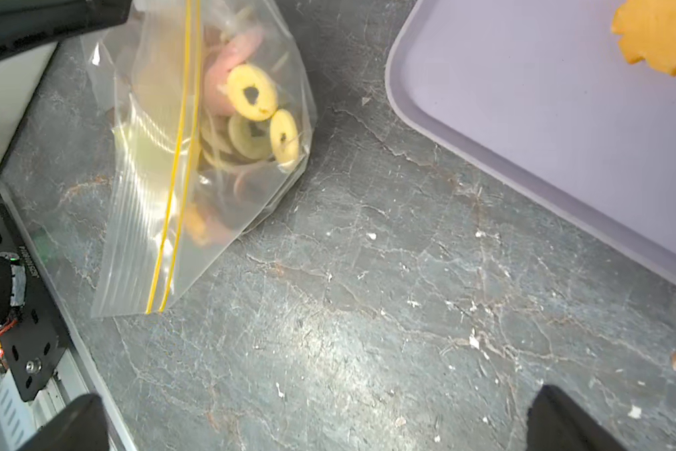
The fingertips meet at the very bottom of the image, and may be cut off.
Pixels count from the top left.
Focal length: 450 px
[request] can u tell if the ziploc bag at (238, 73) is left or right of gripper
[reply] Hmm, left.
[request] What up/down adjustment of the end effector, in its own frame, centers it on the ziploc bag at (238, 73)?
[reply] Move the gripper 3 centimeters up.
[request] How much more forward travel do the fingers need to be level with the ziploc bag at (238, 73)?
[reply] It's 15 centimeters.
